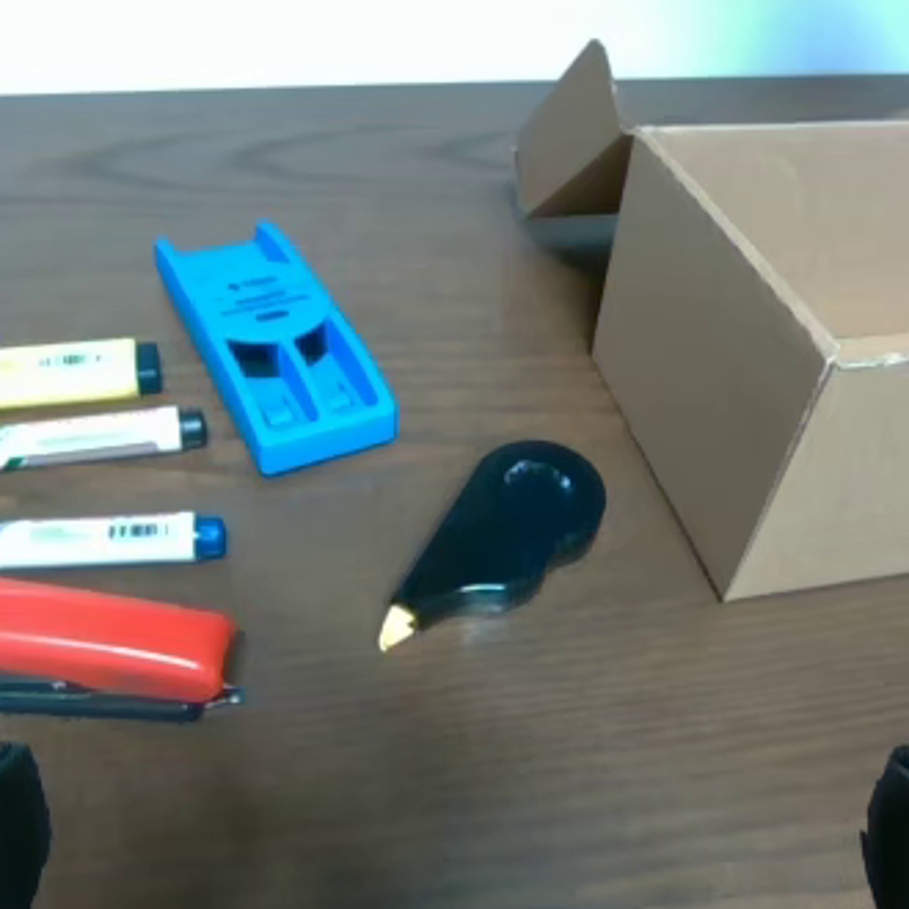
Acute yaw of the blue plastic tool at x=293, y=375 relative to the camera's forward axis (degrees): 32
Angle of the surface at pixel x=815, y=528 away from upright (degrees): 2
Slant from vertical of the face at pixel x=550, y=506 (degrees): 81
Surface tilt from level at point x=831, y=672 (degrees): 0
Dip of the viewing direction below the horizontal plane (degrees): 43
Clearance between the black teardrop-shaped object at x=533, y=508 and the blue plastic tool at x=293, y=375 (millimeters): 36
